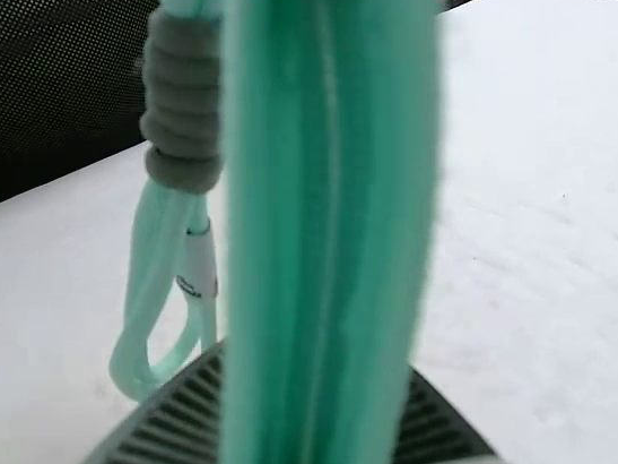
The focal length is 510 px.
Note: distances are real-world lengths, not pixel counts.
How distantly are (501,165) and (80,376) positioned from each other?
29.3cm

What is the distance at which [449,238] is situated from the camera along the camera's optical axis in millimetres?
310

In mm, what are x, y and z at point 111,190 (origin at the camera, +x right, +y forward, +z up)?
(-160, 417, 34)

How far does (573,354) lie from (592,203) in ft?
0.347

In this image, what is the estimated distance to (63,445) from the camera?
0.268m

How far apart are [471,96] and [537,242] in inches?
6.28

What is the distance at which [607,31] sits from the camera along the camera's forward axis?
424mm

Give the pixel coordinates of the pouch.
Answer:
(330,233)

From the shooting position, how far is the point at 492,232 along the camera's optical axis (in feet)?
1.005

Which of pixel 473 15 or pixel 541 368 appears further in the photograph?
pixel 473 15

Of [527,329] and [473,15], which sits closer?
[527,329]

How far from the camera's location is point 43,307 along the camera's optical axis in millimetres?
341

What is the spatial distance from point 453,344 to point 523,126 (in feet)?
0.617

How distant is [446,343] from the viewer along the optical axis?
26.4cm

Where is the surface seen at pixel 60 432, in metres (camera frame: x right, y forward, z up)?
(-0.130, 0.274, -0.105)

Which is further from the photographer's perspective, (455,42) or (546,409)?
(455,42)

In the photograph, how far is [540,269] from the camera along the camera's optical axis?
281 mm

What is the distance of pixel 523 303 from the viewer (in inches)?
10.58
